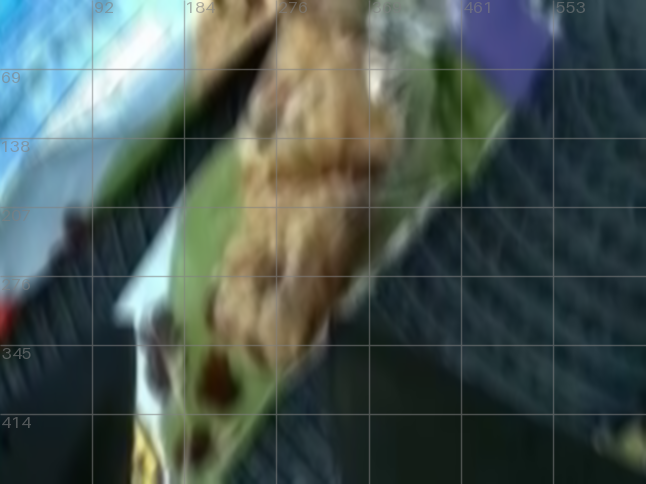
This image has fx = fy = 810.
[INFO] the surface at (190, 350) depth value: 11.5 cm
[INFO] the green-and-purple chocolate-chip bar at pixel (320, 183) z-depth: 11.0 cm
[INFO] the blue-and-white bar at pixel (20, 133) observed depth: 11.6 cm
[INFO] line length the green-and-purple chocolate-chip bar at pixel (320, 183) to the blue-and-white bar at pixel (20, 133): 4.6 cm
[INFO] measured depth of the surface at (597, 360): 11.5 cm
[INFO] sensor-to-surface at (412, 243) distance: 12.1 cm
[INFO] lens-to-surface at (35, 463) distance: 6.3 cm
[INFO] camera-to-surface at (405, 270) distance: 12.1 cm
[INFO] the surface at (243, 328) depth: 11.3 cm
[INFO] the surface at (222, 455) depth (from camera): 11.7 cm
